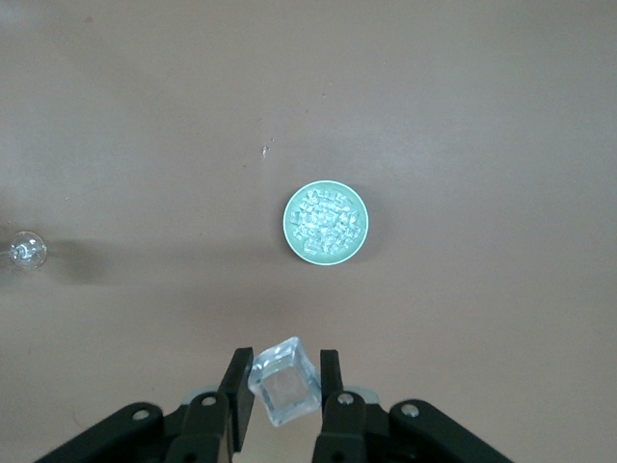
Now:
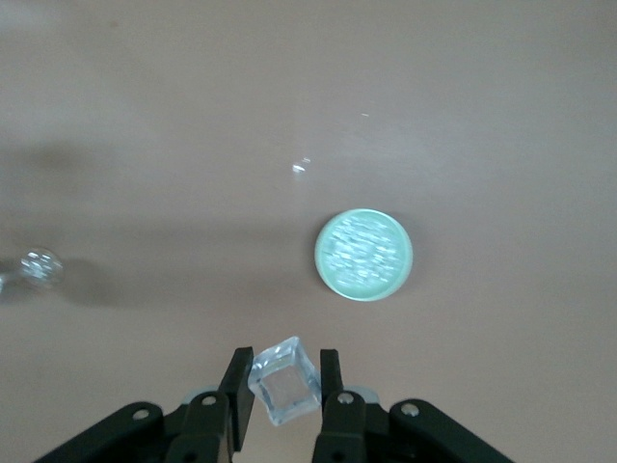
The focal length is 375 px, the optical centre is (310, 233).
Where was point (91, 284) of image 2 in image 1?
[76, 263]
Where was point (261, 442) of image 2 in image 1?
hidden
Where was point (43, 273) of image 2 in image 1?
[31, 255]
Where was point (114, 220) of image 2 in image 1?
[96, 202]
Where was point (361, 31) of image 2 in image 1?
[316, 21]
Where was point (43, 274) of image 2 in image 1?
[31, 256]
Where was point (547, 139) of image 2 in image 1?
[488, 113]
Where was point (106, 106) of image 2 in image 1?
[86, 96]
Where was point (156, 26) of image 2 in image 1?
[130, 21]
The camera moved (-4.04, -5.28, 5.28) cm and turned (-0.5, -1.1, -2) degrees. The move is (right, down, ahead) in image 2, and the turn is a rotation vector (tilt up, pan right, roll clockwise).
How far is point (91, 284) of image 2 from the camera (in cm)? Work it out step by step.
In image 1: (76, 263)
Lens distortion: small
Without the rotation = (76, 263) rotated by (0.5, 1.1, 2) degrees = (85, 251)
Shift in y = 251 − 284 = -33 px
Pixels from centre = 251 − 233 = 18 px
Depth = (focal length × move down − pixels from centre × move ahead) ÷ shift = (375 × (-5.28) − 18 × 5.28) ÷ (-33) = (-1980 − 95.04) ÷ (-33) = -2075.04 ÷ (-33) = 62.9 cm
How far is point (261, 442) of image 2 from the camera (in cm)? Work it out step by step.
In image 1: hidden, so can't triangulate
Estimated depth ≈ 64.4 cm
